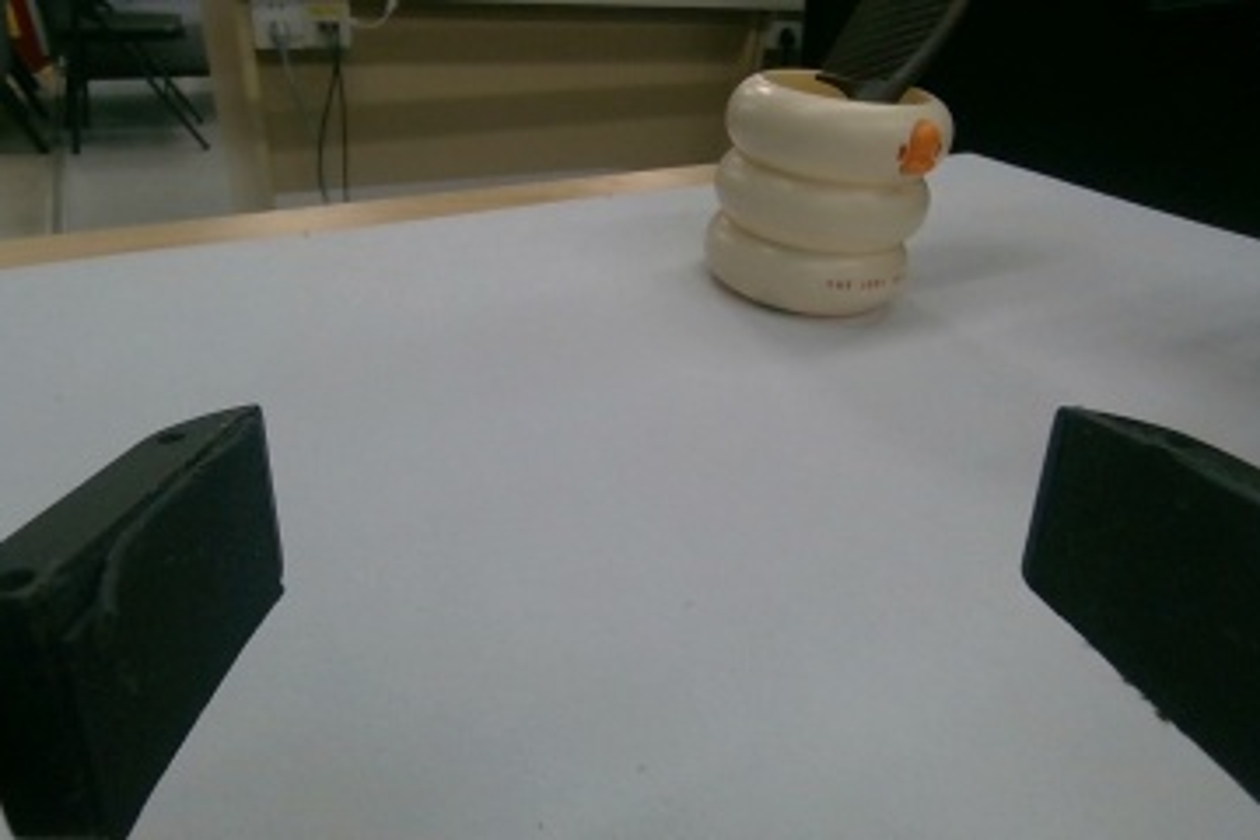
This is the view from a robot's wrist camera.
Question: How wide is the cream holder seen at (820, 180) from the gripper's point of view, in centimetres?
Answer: Maybe 9.7 centimetres.

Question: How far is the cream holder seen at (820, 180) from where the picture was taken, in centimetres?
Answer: Close to 33.7 centimetres.

